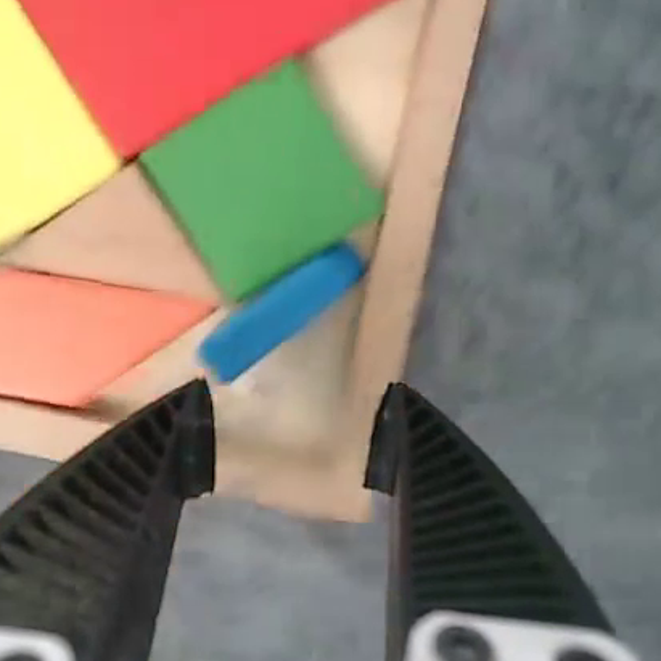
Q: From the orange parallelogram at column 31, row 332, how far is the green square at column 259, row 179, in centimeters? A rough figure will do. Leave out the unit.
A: 6
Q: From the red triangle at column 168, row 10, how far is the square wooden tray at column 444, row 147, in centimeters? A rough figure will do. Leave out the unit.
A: 7
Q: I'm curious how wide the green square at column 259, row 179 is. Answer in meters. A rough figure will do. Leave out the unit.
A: 0.04
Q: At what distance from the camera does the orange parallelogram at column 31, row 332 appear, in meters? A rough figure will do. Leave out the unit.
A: 0.16
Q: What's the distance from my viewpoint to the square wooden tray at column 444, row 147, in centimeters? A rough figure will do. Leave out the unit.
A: 15
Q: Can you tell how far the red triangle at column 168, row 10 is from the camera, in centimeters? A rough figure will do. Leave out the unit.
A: 15
